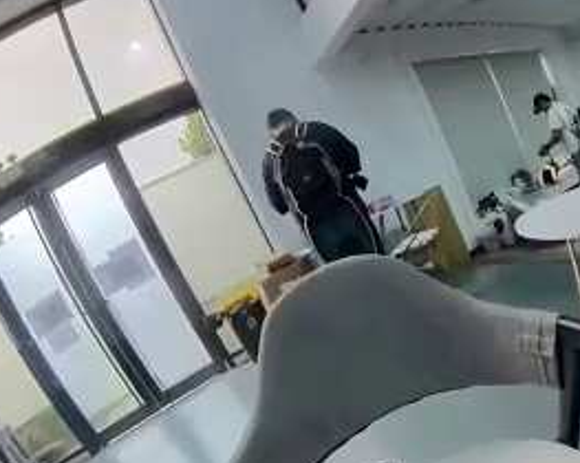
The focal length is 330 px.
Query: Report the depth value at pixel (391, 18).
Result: ~3.477 m
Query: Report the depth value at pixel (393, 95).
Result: ~3.656 m
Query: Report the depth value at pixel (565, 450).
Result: ~0.281 m
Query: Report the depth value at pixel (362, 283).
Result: ~0.515 m
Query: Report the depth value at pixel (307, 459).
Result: ~0.417 m
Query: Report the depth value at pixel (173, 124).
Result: ~3.399 m
